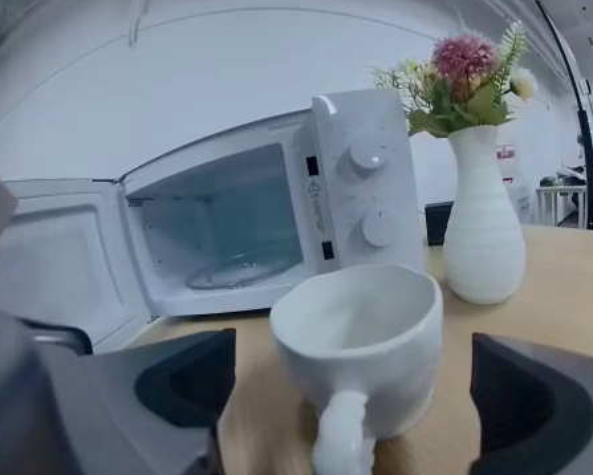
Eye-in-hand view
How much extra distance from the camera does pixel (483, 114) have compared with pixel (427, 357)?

~5.3 cm

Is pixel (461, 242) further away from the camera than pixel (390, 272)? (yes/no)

yes

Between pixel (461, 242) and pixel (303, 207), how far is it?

~18.9 cm

